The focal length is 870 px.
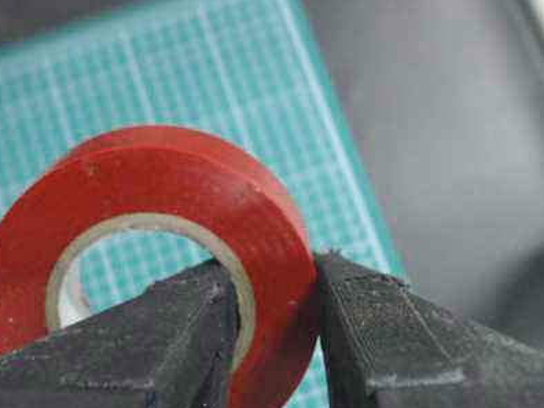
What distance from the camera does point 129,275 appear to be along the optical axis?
510 mm

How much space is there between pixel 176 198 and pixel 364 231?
363 millimetres

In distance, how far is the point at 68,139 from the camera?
536 millimetres

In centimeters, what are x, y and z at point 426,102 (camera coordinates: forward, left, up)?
(52.1, -9.2, 6.1)

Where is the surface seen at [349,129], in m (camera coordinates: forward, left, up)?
(0.521, -0.046, 0.044)

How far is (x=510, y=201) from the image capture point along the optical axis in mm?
502

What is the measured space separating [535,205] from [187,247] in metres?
0.20

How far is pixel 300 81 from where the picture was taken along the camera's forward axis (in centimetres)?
53.2

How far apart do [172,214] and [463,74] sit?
405mm

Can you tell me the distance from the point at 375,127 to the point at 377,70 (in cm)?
3.6

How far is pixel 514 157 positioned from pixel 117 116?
0.24m

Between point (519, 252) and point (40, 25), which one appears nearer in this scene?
point (519, 252)

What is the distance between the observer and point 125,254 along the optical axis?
0.51m

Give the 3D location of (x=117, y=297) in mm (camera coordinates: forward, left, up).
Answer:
(506, 89, -54)

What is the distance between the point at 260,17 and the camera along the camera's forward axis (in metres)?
0.54

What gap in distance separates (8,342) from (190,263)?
0.35m

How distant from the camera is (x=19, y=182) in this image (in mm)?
531

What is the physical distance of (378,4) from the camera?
1.772 feet

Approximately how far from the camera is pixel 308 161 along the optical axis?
518mm
